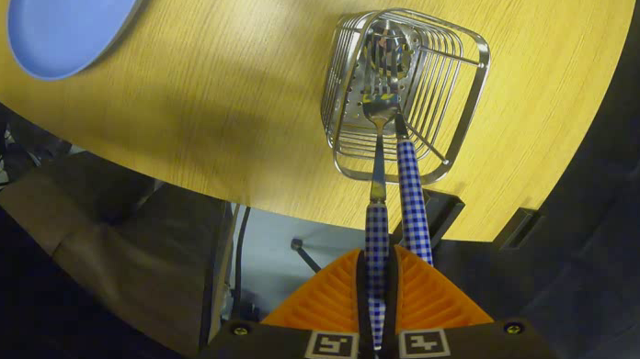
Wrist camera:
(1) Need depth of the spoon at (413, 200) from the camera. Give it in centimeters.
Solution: The spoon at (413, 200) sits about 14.5 cm away.
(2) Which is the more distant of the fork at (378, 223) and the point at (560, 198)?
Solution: The point at (560, 198), I'd say.
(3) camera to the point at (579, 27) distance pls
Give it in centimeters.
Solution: Maybe 19.4 cm.
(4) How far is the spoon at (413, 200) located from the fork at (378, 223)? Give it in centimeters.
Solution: 2.2 cm or so.
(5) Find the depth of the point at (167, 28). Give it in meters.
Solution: It's about 0.191 m away.
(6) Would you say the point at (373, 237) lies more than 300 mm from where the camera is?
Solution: No
